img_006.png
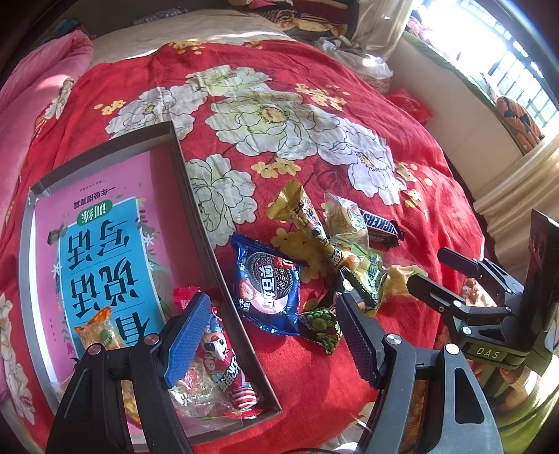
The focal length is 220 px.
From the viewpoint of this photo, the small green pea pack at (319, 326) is 17 cm away.
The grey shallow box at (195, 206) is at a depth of 17 cm.
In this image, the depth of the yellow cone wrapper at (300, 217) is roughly 17 cm.
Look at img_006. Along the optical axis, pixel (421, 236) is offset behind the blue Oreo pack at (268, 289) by 6 cm.
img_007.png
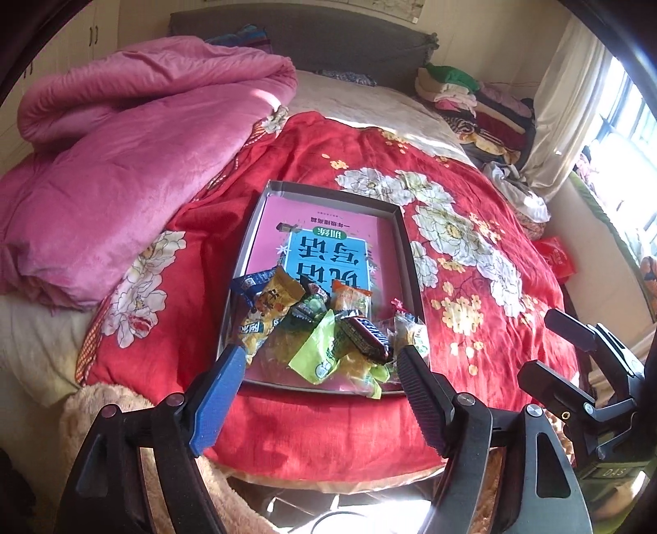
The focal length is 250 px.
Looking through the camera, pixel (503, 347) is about 32 cm away.
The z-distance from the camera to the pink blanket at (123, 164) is 25 cm.
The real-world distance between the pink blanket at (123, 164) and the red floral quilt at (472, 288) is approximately 58 cm.
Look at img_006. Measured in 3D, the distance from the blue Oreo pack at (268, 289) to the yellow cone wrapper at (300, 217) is 6 cm.
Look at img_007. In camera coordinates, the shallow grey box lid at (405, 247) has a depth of 37 cm.
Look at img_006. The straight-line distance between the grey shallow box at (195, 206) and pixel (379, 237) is 19 cm.
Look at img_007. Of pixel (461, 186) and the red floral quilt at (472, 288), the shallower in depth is the red floral quilt at (472, 288).
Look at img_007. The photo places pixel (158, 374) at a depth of 22 cm.
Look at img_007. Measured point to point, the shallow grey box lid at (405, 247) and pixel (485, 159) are 163 cm apart.
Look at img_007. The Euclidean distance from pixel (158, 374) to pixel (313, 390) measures 17 cm.
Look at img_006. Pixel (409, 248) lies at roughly 23 cm from the camera.
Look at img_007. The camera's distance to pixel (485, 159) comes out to 136 cm.
